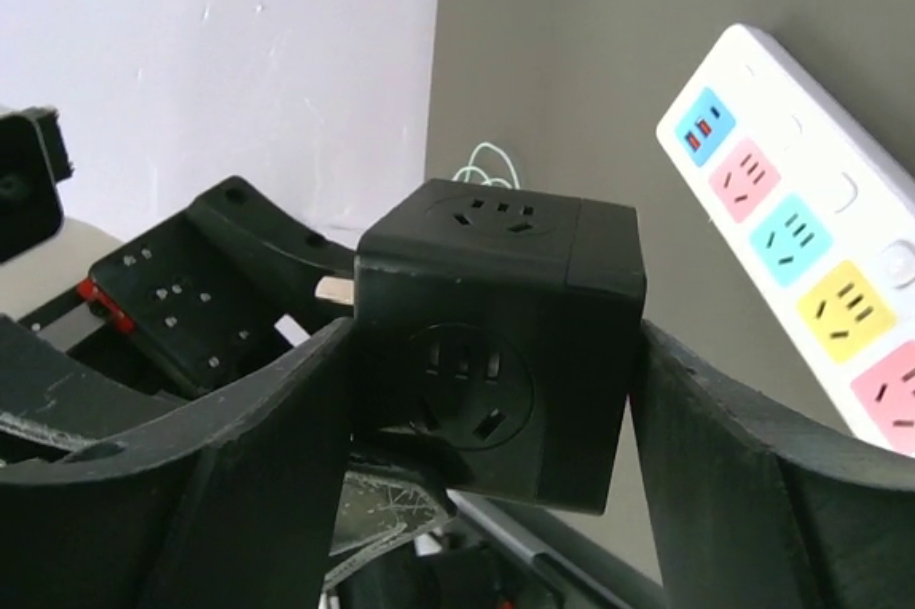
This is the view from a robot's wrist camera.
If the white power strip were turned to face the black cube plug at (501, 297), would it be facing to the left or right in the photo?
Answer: left
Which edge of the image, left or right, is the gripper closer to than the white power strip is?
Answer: left
